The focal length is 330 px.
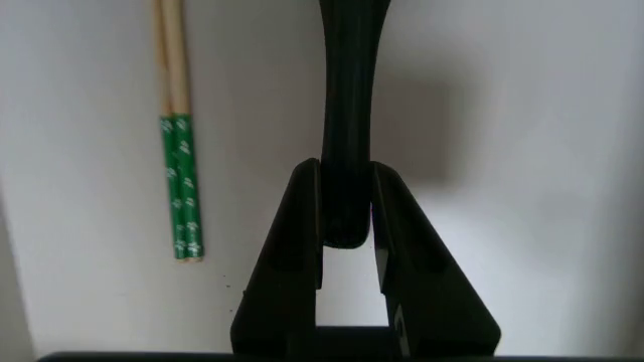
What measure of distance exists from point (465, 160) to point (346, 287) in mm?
95

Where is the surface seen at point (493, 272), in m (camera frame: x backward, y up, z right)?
(-0.187, -0.052, 0.099)

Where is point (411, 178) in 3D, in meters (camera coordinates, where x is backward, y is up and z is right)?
(-0.174, 0.001, 0.048)

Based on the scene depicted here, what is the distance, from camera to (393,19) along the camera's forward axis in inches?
6.13

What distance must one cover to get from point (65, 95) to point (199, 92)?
0.07 m

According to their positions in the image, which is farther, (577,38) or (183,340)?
(183,340)

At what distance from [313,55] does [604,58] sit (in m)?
0.14

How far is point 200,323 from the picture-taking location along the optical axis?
0.21 meters

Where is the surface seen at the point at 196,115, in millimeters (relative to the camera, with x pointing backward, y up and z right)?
(-170, 34, -63)

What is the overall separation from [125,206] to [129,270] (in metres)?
0.04

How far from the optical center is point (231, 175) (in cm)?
17.9

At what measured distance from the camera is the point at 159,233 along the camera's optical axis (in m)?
0.19

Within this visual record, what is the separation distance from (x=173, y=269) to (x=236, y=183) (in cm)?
6.9

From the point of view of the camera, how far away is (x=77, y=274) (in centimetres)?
19.8

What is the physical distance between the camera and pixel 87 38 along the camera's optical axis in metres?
0.16

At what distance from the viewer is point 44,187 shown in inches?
7.23

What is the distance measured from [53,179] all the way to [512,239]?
256 mm

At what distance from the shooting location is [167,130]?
0.17m

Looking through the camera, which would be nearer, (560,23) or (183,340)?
(560,23)

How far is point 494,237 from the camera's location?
0.18 m
